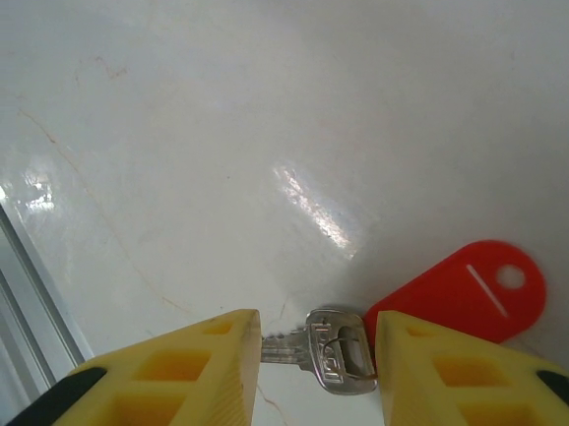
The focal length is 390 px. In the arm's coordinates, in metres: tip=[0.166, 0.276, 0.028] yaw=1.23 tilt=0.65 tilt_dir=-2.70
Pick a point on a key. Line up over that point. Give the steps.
Key: pixel (338, 351)
Where the gripper would land: (344, 310)
Gap right in the picture ≈ -0.001 m
Gap up in the picture ≈ -0.010 m
Picture right, in the arm's axes = (cos(yaw), sin(yaw)) = (cos(1.23), sin(1.23)) = (0.334, 0.942)
Picture up, in the arm's axes = (-sin(yaw), cos(yaw)) = (-0.942, 0.334)
Move = gap right × picture right + gap up × picture up = -0.001 × (0.334, 0.942) + (-0.010) × (-0.942, 0.334) = (0.009, -0.004) m
New position = tip + move = (0.166, 0.276) + (0.009, -0.004) = (0.175, 0.272) m
Length of the move = √(0.009² + (-0.004)²) = 0.010 m
Lined up before moving (within 0.02 m)? 0.010 < 0.02, so yes
